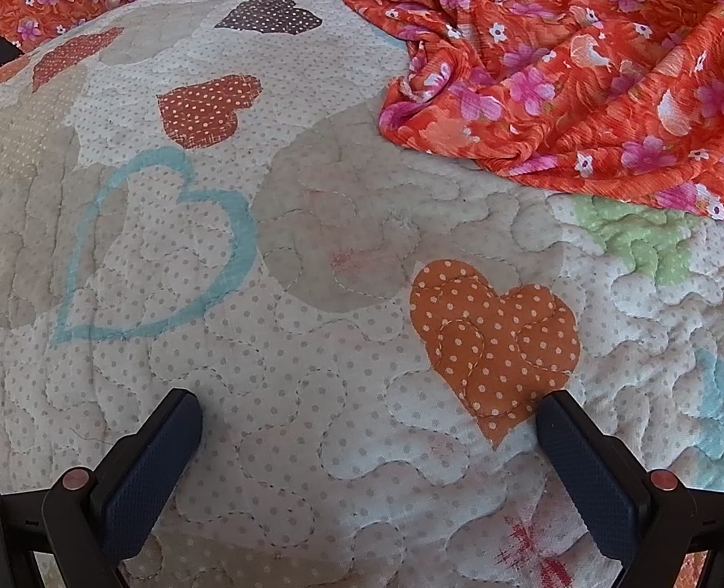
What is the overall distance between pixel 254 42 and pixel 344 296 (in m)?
0.188

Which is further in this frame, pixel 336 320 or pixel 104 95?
pixel 104 95

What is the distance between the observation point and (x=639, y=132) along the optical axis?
0.146 m

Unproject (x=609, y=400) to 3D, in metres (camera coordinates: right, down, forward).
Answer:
(0.077, 0.034, 0.106)

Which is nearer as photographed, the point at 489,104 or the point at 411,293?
the point at 411,293

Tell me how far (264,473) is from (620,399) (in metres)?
0.109

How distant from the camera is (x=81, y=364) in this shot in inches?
4.36

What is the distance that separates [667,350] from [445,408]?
0.284 ft

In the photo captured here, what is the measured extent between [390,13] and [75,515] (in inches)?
11.07

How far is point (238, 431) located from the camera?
0.342ft

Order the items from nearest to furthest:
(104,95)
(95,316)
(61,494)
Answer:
(61,494), (95,316), (104,95)

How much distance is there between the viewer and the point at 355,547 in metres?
0.087

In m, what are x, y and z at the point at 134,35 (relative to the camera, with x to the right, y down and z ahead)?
(-0.172, -0.191, 0.218)

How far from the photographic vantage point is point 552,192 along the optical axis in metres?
0.152

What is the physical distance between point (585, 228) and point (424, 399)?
97 mm

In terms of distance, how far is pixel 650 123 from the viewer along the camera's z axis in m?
0.142

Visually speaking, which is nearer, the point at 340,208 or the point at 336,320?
the point at 336,320

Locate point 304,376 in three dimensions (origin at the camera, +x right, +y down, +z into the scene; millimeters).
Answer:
(-16, 24, 113)

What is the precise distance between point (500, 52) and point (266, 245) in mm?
167

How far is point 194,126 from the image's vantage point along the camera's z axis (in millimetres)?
169

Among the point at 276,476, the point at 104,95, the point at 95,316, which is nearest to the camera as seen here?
the point at 276,476

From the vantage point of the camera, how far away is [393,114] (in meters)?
0.166

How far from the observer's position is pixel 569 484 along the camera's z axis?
0.266ft
